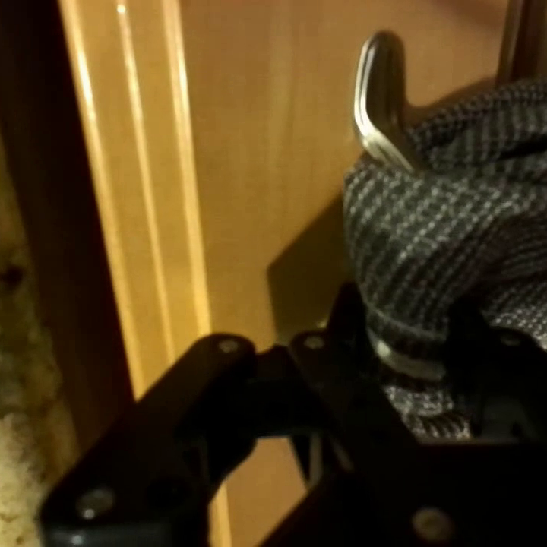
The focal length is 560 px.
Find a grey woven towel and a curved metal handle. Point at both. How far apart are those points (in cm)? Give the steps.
Grey woven towel: at (437, 228), depth ≈ 13.4 cm
Curved metal handle: at (380, 91), depth ≈ 14.1 cm
Gap in the image plane ≈ 3.7 cm
Depth gap = 14.1 - 13.4 = 0.7 cm
Distance = sqrt(gap in the image plane^2 + depth gap^2) = sqrt(3.7^2 + 0.7^2) = 3.8 cm
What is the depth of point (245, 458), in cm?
12.1
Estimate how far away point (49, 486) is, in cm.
13.9
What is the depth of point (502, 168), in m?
0.143
